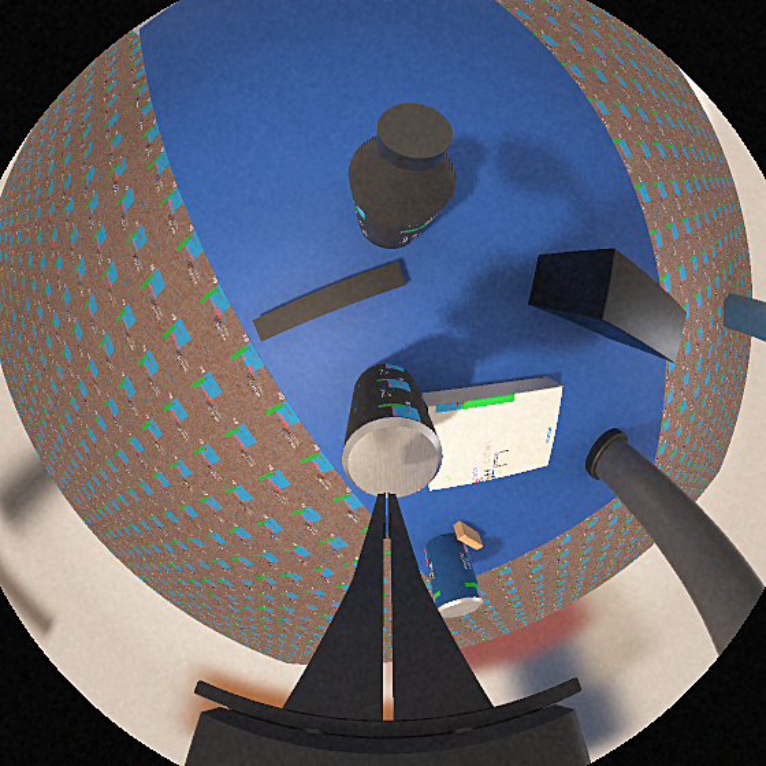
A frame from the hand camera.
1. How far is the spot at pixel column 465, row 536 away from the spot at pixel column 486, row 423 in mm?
approximately 191 millimeters
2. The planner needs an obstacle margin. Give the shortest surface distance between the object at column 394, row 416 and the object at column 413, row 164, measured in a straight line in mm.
approximately 112 millimeters
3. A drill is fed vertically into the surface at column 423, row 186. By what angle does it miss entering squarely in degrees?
approximately 61°
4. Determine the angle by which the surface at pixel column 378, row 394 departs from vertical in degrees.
approximately 0°
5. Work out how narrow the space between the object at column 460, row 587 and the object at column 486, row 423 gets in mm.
approximately 133 millimeters
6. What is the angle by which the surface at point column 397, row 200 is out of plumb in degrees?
approximately 29°
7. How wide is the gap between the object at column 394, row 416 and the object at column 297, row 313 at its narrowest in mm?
approximately 64 millimeters
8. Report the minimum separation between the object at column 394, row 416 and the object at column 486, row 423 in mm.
approximately 4 millimeters
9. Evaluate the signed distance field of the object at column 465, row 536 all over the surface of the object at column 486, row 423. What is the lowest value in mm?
approximately 106 millimeters
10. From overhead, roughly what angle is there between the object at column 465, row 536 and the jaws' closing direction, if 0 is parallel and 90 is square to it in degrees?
approximately 46°
